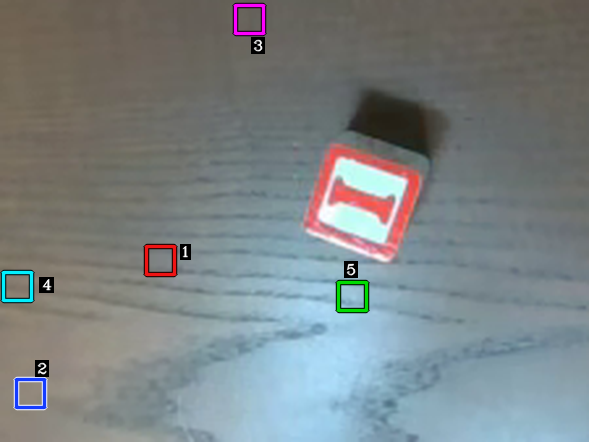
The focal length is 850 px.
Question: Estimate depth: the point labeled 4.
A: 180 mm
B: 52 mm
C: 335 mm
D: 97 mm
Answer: C

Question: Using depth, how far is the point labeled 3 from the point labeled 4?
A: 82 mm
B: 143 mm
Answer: B

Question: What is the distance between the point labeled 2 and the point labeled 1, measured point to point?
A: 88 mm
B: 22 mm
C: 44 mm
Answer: A

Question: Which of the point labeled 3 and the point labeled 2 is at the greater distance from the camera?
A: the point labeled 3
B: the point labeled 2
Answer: B

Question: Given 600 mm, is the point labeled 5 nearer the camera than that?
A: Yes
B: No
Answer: A

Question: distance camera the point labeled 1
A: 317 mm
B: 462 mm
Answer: A

